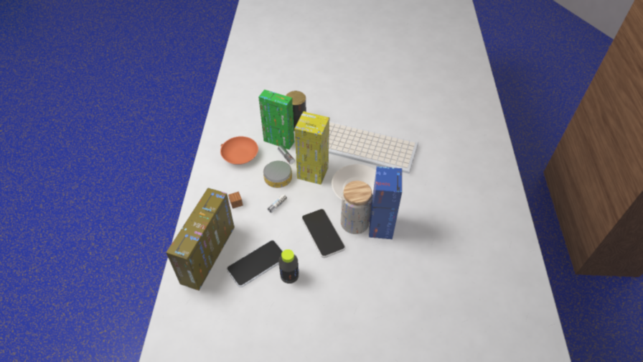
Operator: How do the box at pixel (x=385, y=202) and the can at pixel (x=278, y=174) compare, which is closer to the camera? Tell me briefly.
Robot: The closer one is the box.
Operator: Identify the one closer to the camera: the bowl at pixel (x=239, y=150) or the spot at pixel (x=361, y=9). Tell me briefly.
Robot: It looks like the bowl at pixel (x=239, y=150) is nearer.
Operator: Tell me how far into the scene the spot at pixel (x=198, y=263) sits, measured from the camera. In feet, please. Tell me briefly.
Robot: It's about 4.0 ft away.
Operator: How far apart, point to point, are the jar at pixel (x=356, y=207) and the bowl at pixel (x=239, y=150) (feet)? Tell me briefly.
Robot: I get 1.6 ft.
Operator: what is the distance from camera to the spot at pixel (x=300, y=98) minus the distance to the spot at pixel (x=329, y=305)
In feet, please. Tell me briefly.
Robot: 1.0 ft behind.
